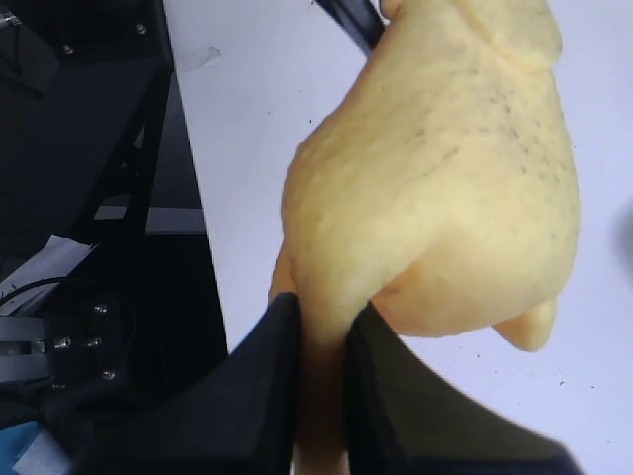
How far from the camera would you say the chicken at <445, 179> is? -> roughly 0.11 meters
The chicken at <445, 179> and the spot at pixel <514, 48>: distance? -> roughly 0.04 meters
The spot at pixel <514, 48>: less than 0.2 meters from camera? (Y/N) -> Y
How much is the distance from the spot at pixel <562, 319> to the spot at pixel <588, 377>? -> roughly 0.05 meters
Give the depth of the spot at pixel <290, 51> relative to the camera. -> roughly 0.46 meters
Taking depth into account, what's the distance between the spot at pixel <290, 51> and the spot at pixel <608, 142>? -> roughly 0.29 meters
